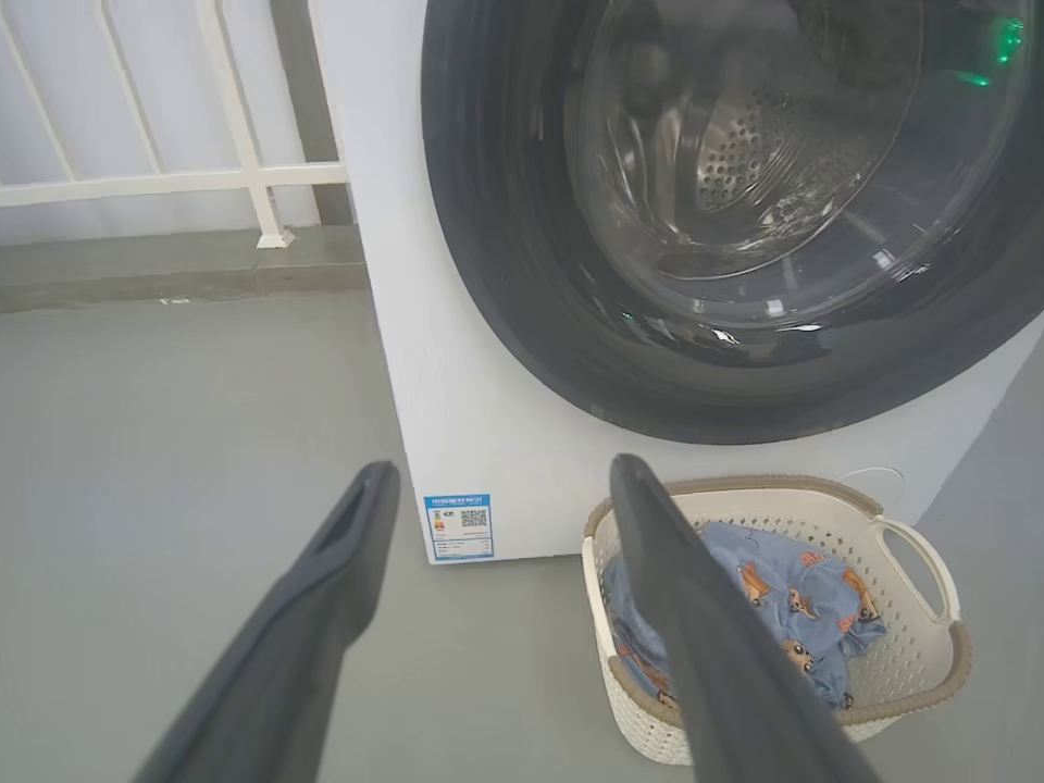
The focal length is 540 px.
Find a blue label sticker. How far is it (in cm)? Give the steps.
Location: (458, 512)
Edges: (428, 529), (490, 526)
Span in pixels = √((490 − 428)² + (529 − 526)²) = 62 px
Real span ≈ 6.3 cm
Distance from the camera = focal length × real span / span in pixels = 540 × 6.3 / 62 = 54.9 cm
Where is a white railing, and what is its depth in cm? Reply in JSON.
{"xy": [255, 177], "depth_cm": 99.4}
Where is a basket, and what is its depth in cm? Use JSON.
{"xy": [907, 672], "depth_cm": 42.5}
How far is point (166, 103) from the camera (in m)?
0.923
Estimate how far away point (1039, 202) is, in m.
0.343
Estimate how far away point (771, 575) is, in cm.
49.2
